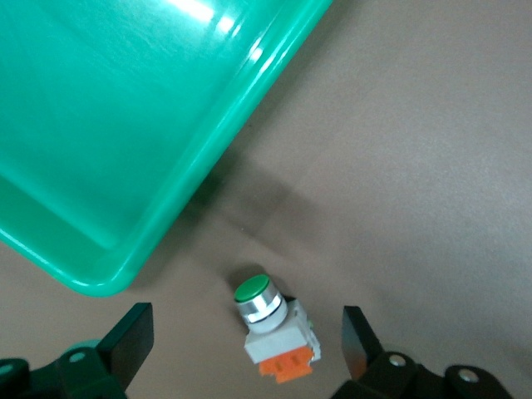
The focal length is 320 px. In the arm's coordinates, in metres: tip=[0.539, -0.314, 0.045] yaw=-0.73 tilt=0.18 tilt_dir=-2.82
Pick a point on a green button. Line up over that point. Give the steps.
Green button: at (252, 287)
Spot straight below the gripper: (255, 296)
Error right in the image ≈ -0.003 m
Error up in the image ≈ 0.003 m
Image right, in the arm's axes = (cos(yaw), sin(yaw)) = (cos(-0.73), sin(-0.73)) = (0.745, -0.667)
Image up, in the arm's axes = (-sin(yaw), cos(yaw)) = (0.667, 0.745)
Move = error right × image right + error up × image up = -0.003 × (0.745, -0.667) + 0.003 × (0.667, 0.745) = (0.000, 0.004) m
New position = tip + move = (0.539, -0.314) + (0.000, 0.004) = (0.539, -0.310) m
Distance to move = √(0.000² + 0.004²) = 0.004 m
Already lined up (within 0.02 m)? 0.004 < 0.02, so yes
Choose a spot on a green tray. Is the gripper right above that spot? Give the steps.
Green tray: at (126, 95)
Spot straight below the gripper: (255, 296)
Error right in the image ≈ -0.074 m
Error up in the image ≈ 0.117 m
Image right, in the arm's axes = (cos(yaw), sin(yaw)) = (cos(-0.73), sin(-0.73)) = (0.745, -0.667)
Image up, in the arm's axes = (-sin(yaw), cos(yaw)) = (0.667, 0.745)
Move = error right × image right + error up × image up = -0.074 × (0.745, -0.667) + 0.117 × (0.667, 0.745) = (0.023, 0.137) m
New position = tip + move = (0.539, -0.314) + (0.023, 0.137) = (0.562, -0.177) m
Distance to move = √(0.023² + 0.137²) = 0.139 m
Lined up (within 0.02 m)? 0.139 ≥ 0.02, so no
